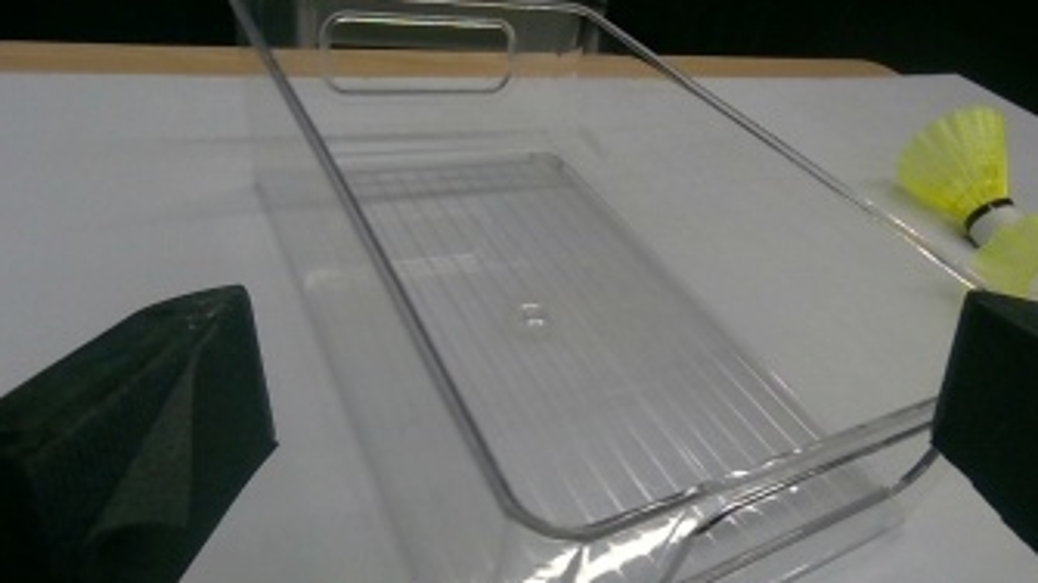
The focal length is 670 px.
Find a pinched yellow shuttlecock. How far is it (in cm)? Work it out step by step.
Pixel: (955, 153)
Endpoints: (932, 121), (991, 209)
Apparent size = √((991 - 932)² + (209 - 121)²) = 106 px
Physical size ≈ 6.1 cm
Depth = focal length × physical size / apparent size = 670 × 6.1 / 106 = 38.6 cm
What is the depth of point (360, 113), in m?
0.31
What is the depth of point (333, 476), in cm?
18.4
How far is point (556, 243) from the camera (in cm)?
30.0
